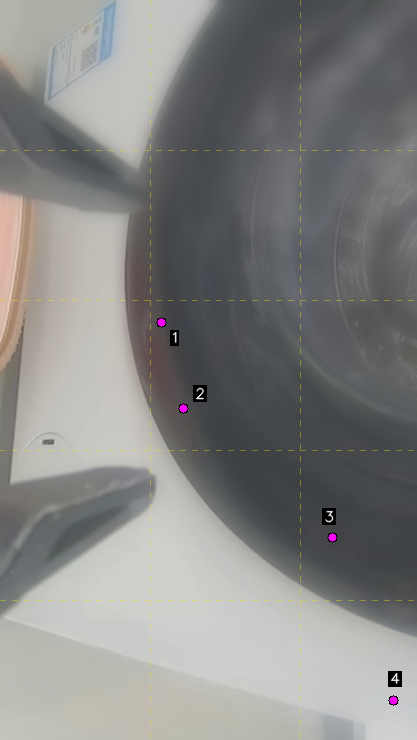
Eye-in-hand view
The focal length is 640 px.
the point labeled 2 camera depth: 391mm
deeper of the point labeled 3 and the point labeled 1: the point labeled 1
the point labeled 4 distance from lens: 315mm
